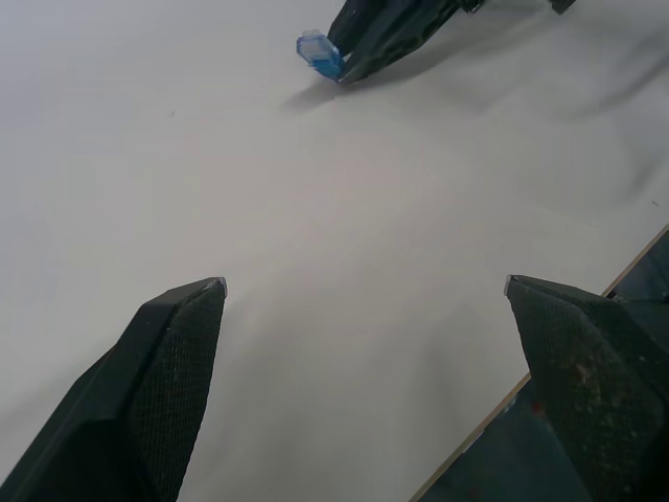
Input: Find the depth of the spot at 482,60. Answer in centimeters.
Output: 22.8
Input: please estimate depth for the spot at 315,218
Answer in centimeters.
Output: 16.1
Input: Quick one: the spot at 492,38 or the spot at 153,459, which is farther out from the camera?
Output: spot at 492,38
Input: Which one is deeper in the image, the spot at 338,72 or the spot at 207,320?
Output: spot at 338,72
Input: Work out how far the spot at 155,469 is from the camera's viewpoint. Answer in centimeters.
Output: 6.3
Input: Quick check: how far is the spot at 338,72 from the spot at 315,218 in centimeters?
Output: 7.8
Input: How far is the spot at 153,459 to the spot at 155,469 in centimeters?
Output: 0.2
